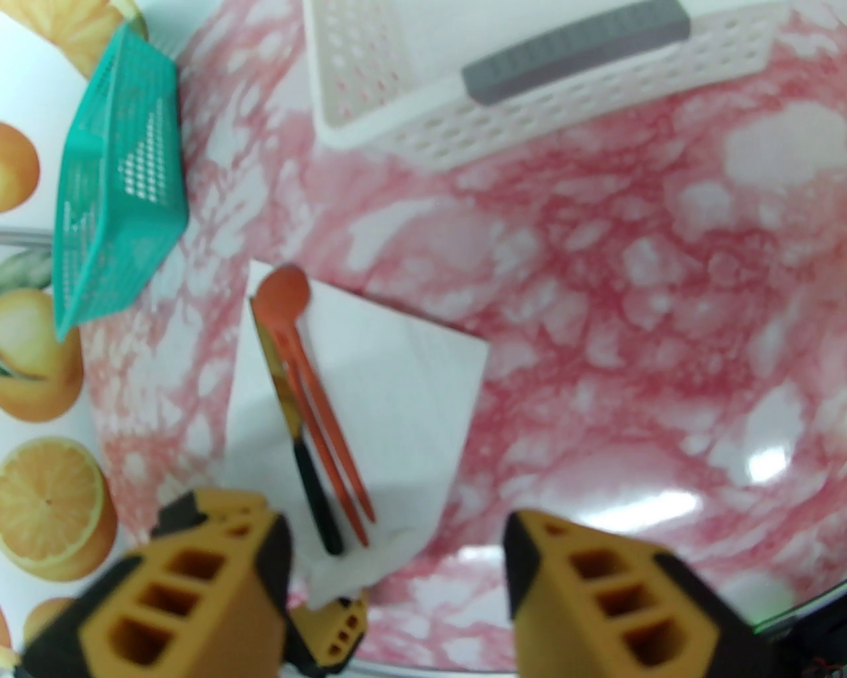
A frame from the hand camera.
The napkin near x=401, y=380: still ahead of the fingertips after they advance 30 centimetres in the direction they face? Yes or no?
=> No
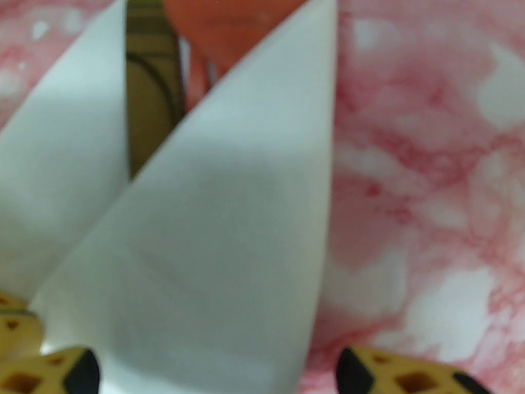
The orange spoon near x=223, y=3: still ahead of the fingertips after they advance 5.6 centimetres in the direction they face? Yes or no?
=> No
